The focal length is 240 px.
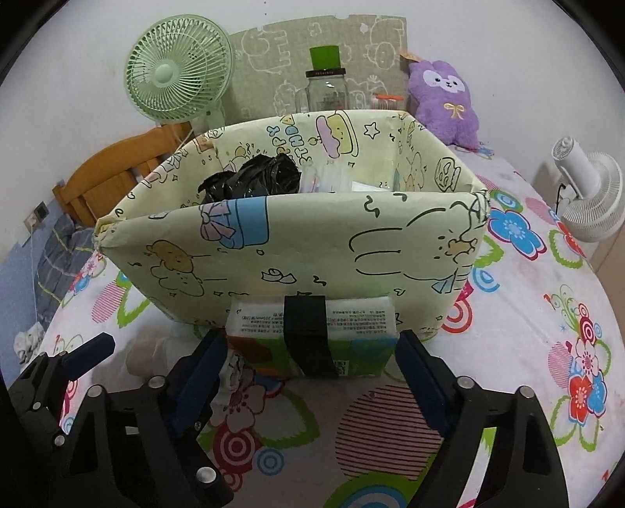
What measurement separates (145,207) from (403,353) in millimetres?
177

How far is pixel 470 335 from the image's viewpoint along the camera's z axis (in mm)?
128

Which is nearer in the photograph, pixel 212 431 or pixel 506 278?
pixel 212 431

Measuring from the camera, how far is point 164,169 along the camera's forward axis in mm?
149

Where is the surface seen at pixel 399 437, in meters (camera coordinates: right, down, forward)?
(0.047, 0.089, 0.098)

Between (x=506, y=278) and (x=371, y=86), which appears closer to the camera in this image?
(x=506, y=278)

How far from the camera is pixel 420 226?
74 mm

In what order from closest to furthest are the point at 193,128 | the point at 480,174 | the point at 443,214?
the point at 443,214 < the point at 480,174 < the point at 193,128

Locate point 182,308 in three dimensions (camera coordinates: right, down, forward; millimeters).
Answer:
(-80, 26, 134)

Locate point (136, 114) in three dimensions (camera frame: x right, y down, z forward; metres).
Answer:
(-0.518, -0.456, 0.461)

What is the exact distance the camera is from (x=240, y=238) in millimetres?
86

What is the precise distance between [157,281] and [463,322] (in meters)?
0.191

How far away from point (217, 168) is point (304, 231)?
0.180 metres

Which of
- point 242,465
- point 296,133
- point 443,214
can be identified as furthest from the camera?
point 296,133

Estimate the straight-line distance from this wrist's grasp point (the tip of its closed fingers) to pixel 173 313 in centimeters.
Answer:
9.4

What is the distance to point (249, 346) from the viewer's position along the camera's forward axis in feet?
0.327

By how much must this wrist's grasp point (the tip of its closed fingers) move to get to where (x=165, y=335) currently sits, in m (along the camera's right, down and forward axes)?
(-0.117, 0.018, 0.032)

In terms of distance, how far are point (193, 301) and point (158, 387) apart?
69 millimetres

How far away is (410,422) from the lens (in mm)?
102

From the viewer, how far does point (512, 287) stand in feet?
0.472

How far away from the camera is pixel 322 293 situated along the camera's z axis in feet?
0.356

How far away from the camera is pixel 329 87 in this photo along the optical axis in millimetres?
328

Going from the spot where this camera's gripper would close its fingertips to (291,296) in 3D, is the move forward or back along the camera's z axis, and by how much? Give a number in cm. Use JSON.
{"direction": "back", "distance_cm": 2.5}

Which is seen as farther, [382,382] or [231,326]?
[382,382]

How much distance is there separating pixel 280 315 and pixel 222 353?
0.034 metres

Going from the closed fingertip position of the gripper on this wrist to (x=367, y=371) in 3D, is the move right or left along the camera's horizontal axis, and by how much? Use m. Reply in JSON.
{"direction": "right", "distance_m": 0.028}

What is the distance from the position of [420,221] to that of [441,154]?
5.9cm
